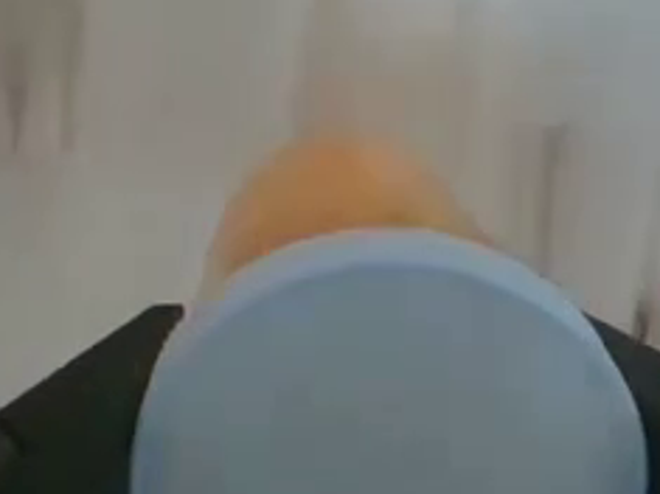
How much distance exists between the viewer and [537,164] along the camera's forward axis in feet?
0.61

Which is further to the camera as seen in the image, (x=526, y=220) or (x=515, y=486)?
(x=526, y=220)

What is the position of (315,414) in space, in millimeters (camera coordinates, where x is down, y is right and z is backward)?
(13, -1, -75)

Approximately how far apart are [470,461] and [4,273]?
0.436 ft

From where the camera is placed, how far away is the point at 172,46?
0.17 metres

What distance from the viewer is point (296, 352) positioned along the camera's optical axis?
7.4cm

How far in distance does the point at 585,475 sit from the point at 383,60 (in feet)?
0.38

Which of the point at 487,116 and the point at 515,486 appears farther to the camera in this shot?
the point at 487,116

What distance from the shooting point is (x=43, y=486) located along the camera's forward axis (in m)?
0.06

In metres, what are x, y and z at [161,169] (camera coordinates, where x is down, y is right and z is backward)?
(-0.016, -0.034, -0.180)

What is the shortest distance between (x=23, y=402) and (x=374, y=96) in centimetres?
11.6

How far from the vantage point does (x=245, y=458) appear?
0.247 feet

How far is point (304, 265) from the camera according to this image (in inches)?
2.88

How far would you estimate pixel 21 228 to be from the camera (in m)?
0.18

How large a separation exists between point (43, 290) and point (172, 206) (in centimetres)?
3.2

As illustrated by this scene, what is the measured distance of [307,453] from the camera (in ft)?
0.25

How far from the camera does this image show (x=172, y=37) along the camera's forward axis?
0.17 metres

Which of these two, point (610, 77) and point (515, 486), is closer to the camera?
point (515, 486)

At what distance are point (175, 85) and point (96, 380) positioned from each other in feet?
0.34

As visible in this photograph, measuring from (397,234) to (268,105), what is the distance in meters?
0.11

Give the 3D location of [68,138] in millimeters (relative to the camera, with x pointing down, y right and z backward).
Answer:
(-21, -52, -176)
